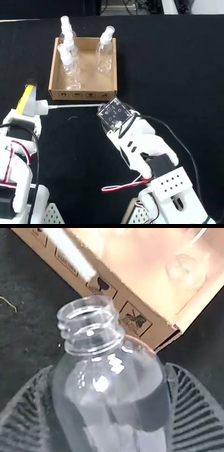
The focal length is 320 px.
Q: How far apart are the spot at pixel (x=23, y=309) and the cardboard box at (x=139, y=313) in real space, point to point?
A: about 8.2 cm
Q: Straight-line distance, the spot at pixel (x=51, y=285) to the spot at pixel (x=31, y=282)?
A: about 1.4 cm
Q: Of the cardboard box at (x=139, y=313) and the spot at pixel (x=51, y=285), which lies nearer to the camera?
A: the cardboard box at (x=139, y=313)
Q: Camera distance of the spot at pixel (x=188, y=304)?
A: about 23.5 cm
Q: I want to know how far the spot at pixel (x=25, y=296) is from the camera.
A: about 23.0 cm
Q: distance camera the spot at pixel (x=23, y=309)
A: about 22.5 cm
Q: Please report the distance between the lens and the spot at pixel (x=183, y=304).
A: about 26.3 cm
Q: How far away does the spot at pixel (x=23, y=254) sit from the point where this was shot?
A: about 24.3 cm
